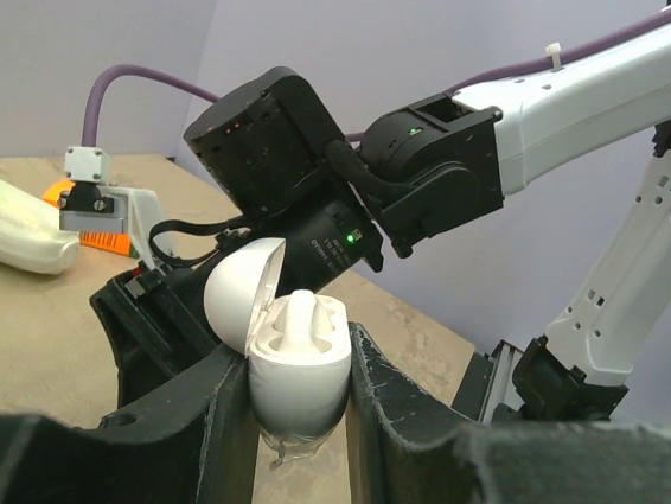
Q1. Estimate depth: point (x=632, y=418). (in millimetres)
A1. roughly 688 mm

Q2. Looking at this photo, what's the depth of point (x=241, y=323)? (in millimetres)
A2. roughly 101 mm

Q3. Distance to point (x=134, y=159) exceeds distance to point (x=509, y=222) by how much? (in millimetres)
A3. roughly 134 mm

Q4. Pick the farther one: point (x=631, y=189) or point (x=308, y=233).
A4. point (x=631, y=189)

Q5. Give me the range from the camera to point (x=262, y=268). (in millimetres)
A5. roughly 108 mm

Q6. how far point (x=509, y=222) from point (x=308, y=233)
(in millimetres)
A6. roughly 532 mm

